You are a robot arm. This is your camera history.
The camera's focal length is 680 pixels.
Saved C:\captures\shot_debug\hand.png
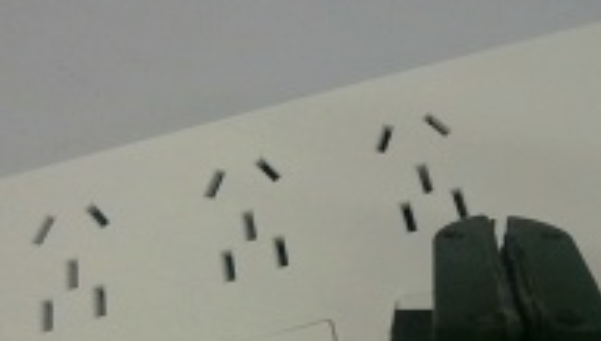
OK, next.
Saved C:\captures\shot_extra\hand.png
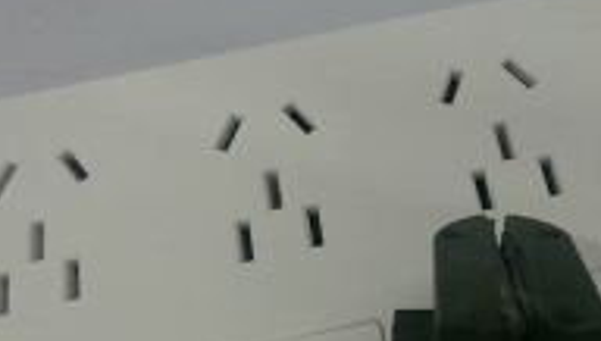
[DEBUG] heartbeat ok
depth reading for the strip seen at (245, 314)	12.0 centimeters.
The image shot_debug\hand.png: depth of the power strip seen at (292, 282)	15.9 centimeters.
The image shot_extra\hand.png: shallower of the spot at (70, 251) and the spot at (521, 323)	The spot at (521, 323).
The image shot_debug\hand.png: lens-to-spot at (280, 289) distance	15.9 centimeters.
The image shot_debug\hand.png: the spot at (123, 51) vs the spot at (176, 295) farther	The spot at (123, 51).
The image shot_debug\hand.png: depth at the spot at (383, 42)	22.2 centimeters.
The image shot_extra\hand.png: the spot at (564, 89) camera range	12.7 centimeters.
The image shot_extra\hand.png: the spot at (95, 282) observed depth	12.9 centimeters.
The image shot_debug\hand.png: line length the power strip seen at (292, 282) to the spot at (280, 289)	0.3 centimeters.
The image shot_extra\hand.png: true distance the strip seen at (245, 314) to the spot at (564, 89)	7.3 centimeters.
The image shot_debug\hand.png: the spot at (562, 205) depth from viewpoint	15.2 centimeters.
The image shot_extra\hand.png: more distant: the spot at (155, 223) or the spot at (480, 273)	The spot at (155, 223).
